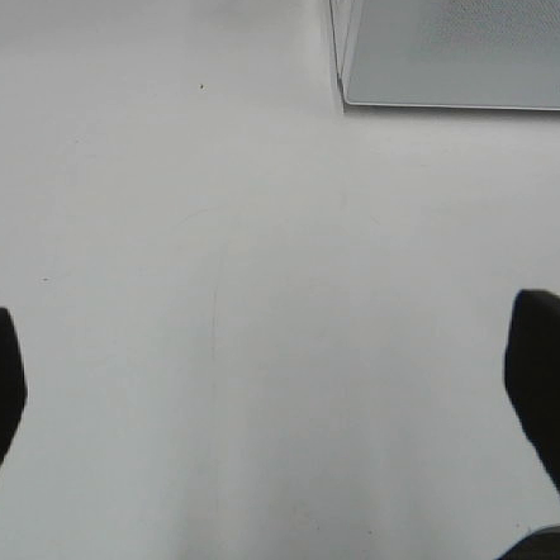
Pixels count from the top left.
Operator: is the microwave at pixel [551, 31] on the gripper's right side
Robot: Yes
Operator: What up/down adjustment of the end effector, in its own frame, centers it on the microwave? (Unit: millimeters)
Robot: 43 up
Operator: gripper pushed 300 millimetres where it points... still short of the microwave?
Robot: Yes
